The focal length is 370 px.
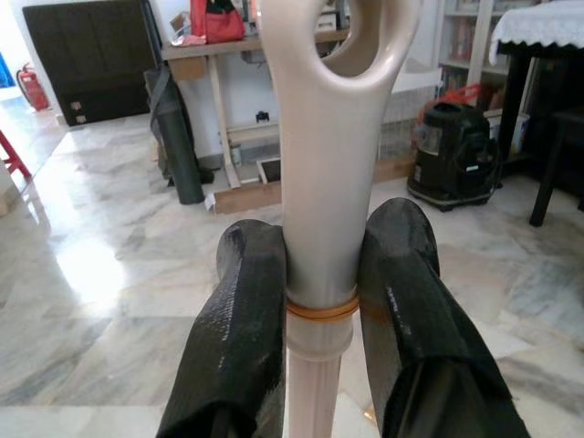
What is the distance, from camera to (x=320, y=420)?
136 mm

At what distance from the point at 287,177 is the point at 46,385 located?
1.22 meters

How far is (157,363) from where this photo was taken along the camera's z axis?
1024mm

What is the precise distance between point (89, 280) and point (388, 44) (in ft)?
5.01

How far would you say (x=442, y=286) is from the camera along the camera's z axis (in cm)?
7.2

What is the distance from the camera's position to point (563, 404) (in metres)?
0.84

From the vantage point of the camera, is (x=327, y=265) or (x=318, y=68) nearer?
(x=318, y=68)

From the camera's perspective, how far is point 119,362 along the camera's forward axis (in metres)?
1.04

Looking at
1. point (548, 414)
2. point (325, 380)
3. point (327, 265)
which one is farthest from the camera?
point (548, 414)

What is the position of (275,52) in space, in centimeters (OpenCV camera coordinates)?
(-0.3, -2.8, 6.4)

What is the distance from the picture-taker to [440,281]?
0.07m

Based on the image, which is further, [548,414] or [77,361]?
[77,361]

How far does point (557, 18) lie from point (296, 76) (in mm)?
1584

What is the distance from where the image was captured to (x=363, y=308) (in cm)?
9.2

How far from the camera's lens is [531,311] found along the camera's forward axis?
41.75 inches

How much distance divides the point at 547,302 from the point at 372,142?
127.2 cm

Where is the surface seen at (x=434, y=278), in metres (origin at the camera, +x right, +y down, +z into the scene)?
(0.027, 0.012, 0.073)

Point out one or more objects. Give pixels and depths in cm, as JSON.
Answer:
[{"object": "cream broom handle", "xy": [318, 220], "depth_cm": 8.1}]
